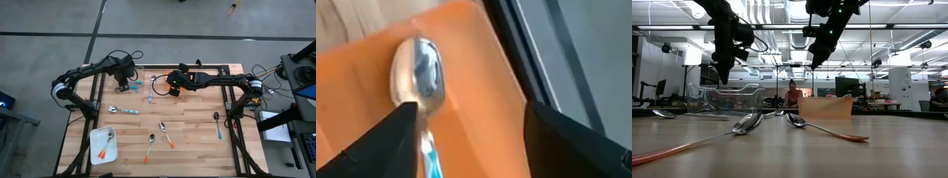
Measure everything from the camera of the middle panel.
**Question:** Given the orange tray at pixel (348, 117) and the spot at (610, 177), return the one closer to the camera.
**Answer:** Should be the spot at (610, 177).

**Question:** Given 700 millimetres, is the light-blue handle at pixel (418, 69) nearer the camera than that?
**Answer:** Yes.

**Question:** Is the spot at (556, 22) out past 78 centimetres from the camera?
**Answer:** Yes.

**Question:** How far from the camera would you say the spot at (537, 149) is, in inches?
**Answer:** The camera is 4.1 inches from the spot at (537, 149).

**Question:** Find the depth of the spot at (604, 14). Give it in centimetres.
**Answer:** Roughly 187.3 centimetres from the viewpoint.

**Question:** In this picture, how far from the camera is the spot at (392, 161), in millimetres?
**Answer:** It's 70 millimetres away.

